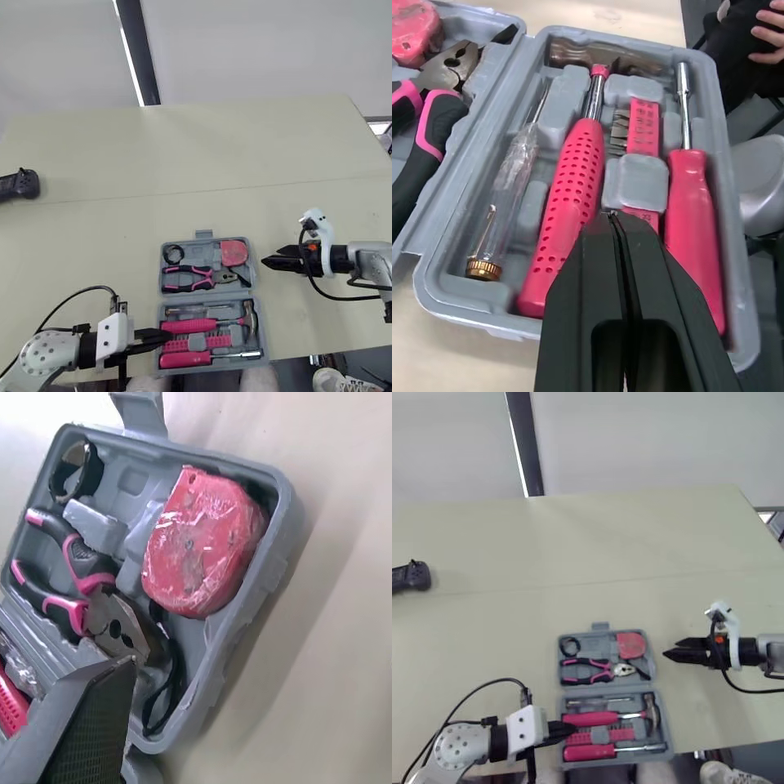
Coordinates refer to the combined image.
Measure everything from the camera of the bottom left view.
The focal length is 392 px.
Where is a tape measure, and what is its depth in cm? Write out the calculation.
Position in the image: (199, 541)
Edge pixels: (170, 611), (232, 481)
Apparent size = √((232 - 170)² + (611 - 481)²) = 144 px
True size ≈ 5.5 cm
Distance from the camera = focal length · true size / apparent size = 392 · 5.5 / 144 = 15.0 cm
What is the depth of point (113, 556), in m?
0.208
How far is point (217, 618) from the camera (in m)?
0.148
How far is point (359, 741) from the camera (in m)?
0.122
